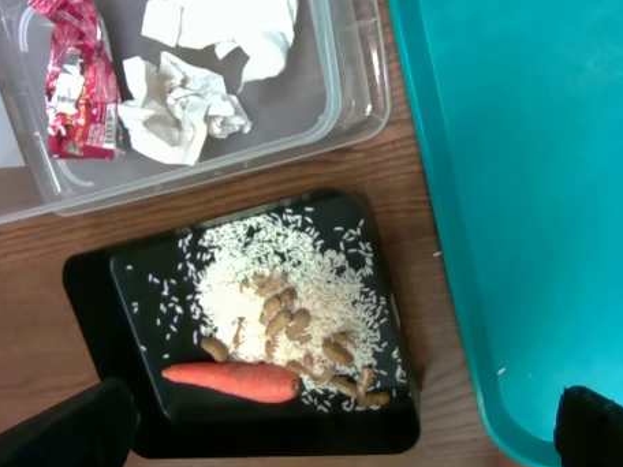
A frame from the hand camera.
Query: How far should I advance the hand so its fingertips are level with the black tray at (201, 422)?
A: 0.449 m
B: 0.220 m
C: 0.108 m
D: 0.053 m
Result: B
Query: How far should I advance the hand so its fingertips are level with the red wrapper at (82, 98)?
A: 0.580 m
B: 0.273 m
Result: B
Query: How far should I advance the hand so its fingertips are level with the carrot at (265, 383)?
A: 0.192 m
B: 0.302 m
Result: A
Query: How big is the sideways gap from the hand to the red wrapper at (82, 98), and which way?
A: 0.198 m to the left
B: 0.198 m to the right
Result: A
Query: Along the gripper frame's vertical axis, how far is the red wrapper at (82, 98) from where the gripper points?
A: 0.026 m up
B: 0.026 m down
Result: A
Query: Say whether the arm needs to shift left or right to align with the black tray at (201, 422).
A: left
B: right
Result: A
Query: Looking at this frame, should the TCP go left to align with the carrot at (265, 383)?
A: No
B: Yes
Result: B
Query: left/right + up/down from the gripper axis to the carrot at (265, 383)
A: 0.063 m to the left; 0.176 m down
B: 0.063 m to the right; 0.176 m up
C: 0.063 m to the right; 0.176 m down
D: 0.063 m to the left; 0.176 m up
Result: A
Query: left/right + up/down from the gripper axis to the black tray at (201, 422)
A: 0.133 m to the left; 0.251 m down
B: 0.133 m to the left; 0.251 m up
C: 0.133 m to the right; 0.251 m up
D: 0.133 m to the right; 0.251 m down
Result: A
